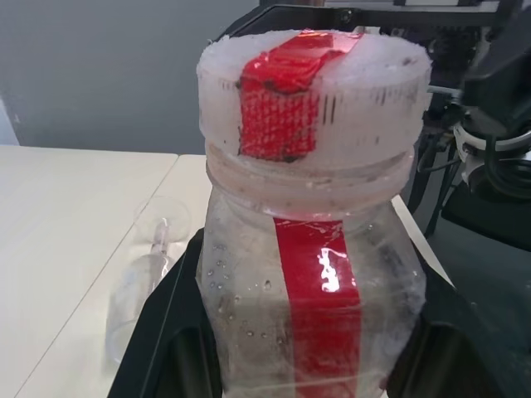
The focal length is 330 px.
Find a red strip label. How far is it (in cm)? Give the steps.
Location: (321, 348)
Endpoints: (290, 311), (359, 302)
Size in the image = sqrt((359 - 290)^2 + (311 - 302)^2) = 70 px
Real size: about 1.2 cm
Distance = focal length * real size / size in the image = 330 * 1.2 / 70 = 5.7 cm
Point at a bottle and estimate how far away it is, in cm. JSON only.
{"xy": [310, 277], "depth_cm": 5.7}
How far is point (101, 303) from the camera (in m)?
0.313
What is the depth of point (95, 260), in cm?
36.4
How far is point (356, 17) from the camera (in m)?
0.125
